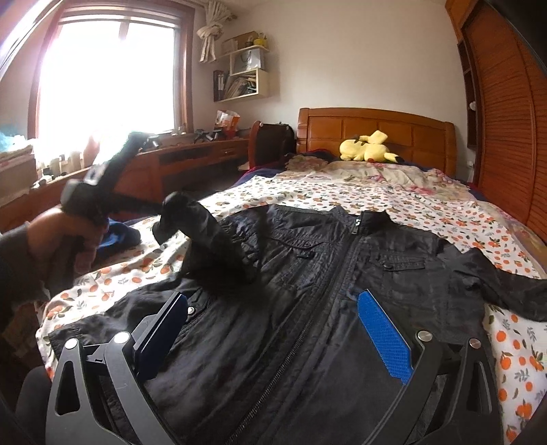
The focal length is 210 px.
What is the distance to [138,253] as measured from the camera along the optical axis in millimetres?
440

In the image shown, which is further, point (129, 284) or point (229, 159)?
point (229, 159)

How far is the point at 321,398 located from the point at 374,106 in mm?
2064

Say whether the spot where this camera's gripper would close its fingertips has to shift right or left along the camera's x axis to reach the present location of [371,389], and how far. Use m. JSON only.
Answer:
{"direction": "right", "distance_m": 0.088}

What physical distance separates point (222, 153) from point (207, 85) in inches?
37.51

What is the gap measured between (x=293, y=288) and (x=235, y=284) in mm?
91

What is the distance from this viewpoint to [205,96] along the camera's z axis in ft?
5.914

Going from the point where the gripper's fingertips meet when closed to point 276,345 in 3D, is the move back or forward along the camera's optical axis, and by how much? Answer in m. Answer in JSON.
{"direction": "forward", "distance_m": 0.087}

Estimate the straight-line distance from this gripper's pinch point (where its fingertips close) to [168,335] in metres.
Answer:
0.071

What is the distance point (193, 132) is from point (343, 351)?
2093 mm

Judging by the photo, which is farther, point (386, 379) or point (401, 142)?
point (401, 142)

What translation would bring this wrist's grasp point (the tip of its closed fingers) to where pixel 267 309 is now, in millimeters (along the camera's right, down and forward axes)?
(-9, 66, 140)

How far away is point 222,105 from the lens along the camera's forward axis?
6.627 feet

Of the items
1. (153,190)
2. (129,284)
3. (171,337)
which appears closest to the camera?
(171,337)

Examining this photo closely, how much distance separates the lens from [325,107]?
5.612 feet

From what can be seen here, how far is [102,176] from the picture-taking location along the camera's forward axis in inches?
6.32

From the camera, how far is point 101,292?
0.283 metres

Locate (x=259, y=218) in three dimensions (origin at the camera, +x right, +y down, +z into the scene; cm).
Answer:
(-3.6, -3.5, 52.1)

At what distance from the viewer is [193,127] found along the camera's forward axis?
1784 mm

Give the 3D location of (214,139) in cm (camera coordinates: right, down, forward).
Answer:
(-54.2, -85.1, 174.1)

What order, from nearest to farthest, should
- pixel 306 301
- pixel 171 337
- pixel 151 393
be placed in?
pixel 171 337, pixel 151 393, pixel 306 301

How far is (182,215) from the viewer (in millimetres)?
262

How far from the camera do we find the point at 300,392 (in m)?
0.154

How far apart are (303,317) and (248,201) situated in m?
0.515

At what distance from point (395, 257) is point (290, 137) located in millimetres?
1624

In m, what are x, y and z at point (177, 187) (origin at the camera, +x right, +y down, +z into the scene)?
(-0.677, -0.317, 1.349)

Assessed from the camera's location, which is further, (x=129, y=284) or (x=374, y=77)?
(x=374, y=77)
